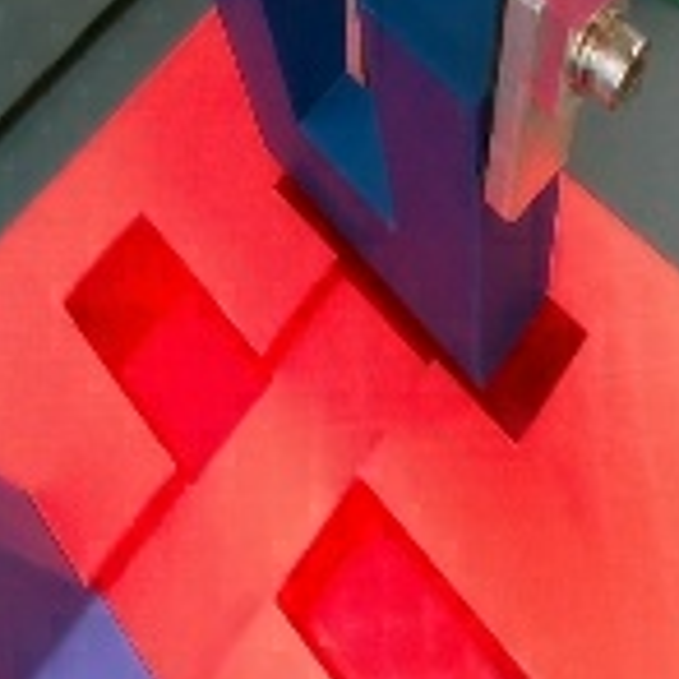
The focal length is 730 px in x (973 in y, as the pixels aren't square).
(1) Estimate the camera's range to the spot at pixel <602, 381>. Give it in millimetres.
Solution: 204 millimetres
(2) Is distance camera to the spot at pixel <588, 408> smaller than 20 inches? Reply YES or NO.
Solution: YES
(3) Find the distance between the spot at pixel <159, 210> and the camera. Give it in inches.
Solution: 9.8 inches
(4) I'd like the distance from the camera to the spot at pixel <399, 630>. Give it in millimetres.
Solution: 232 millimetres
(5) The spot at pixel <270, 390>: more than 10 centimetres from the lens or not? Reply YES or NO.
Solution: YES
